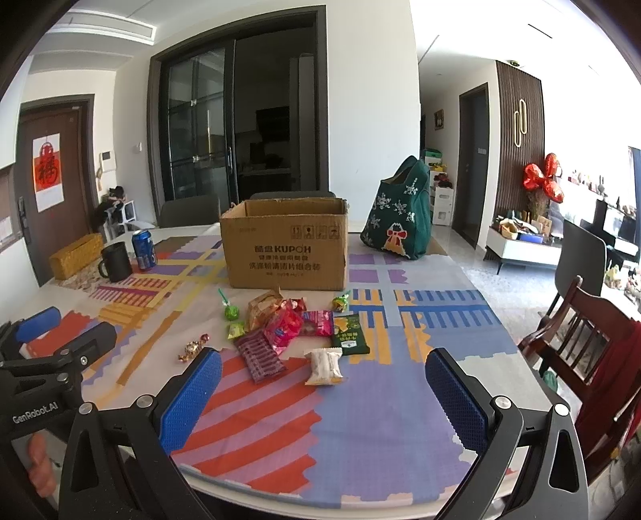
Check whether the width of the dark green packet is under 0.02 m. no
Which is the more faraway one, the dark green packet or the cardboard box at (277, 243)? the cardboard box
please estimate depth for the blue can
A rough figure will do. roughly 0.53 m
